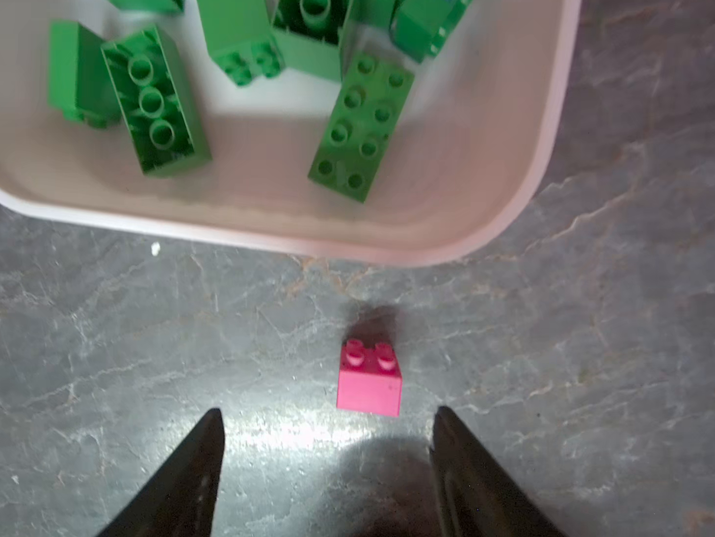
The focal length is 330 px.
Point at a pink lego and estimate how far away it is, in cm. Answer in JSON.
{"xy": [370, 374], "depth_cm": 16.4}
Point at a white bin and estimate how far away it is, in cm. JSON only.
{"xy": [468, 153], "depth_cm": 16.9}
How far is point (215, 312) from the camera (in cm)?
20.2
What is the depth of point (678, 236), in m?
0.176
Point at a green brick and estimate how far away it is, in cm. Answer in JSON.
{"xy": [376, 85], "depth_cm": 16.1}
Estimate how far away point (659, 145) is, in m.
0.173
